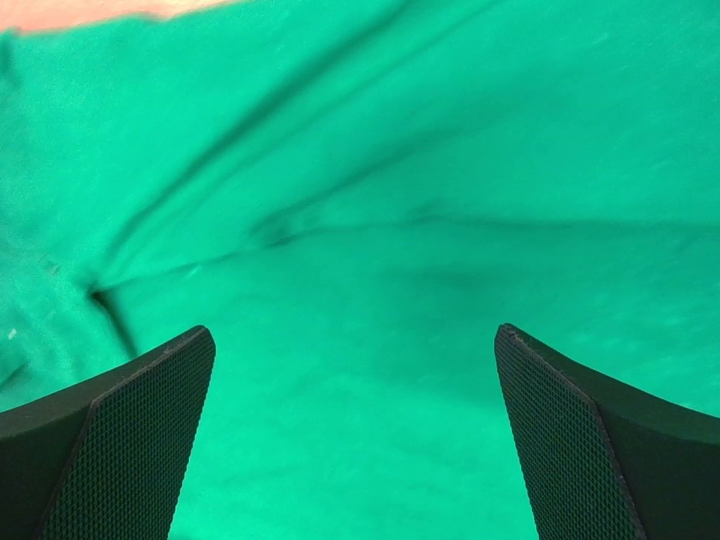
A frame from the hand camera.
What lateral offset separates the green cloth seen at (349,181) from the gripper's fingertips in mm?

4 mm left.

What is the depth gap between the gripper fingertips and the green cloth, along the approach direction only in mm?

92 mm.

